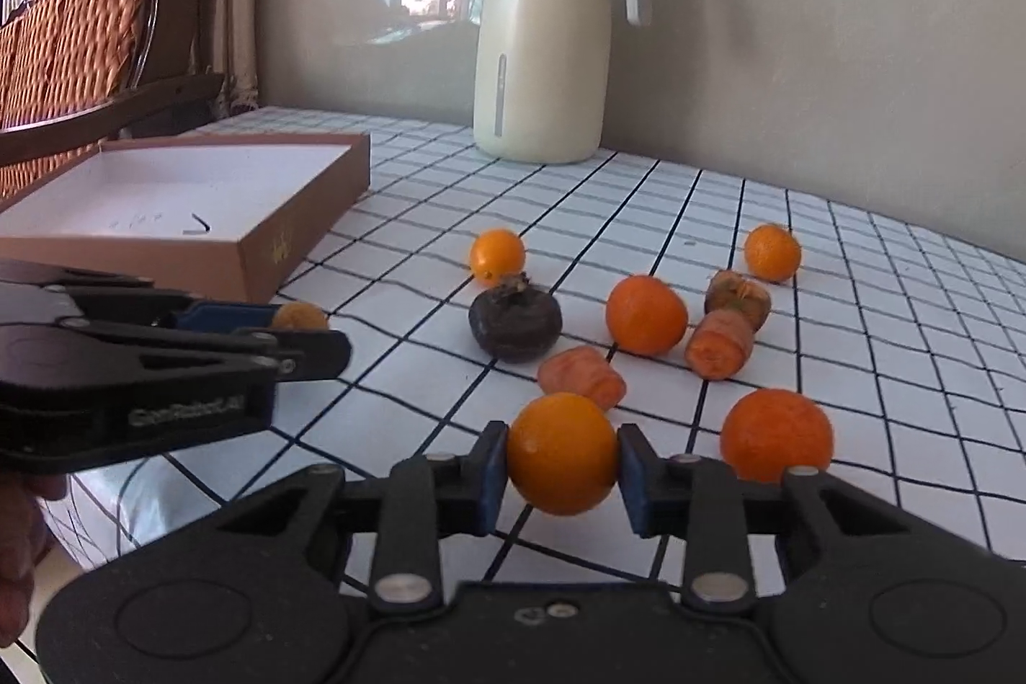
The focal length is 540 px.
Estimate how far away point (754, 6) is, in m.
0.491
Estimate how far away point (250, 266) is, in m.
0.246
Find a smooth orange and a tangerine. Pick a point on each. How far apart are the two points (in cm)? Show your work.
Smooth orange: pixel (562, 444), depth: about 12.4 cm
Tangerine: pixel (646, 314), depth: about 24.9 cm
Gap across the image: about 4.9 cm
Depth gap = 24.9 - 12.4 = 12.5 cm
Straight-line distance = sqrt(gap across the image^2 + depth gap^2) = sqrt(4.9^2 + 12.5^2) = 13.4 cm
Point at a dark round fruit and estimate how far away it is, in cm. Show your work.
Position in the image: (514, 321)
Opposite edges: (479, 344), (554, 297)
Size in pixels = sqrt((554 - 479)^2 + (344 - 297)^2) = 89 px
Real size: about 4.1 cm
Distance from the camera = focal length * real size / size in pixels = 540 * 4.1 / 89 = 24.9 cm
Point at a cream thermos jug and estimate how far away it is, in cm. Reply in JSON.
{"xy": [546, 18], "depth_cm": 44.7}
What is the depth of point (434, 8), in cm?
61.6
